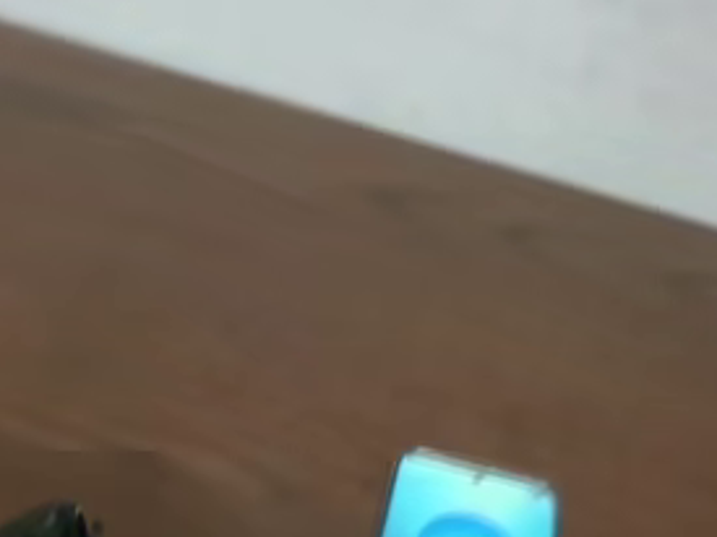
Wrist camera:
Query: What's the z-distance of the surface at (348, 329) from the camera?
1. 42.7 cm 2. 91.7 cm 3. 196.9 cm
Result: 1
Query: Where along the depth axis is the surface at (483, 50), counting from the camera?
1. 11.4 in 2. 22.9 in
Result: 2
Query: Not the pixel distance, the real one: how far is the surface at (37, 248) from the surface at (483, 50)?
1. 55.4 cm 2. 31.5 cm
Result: 2
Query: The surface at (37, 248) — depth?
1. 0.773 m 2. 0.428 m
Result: 2
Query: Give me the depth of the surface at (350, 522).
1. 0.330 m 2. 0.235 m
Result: 1
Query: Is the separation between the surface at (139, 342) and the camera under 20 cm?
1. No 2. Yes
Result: 1
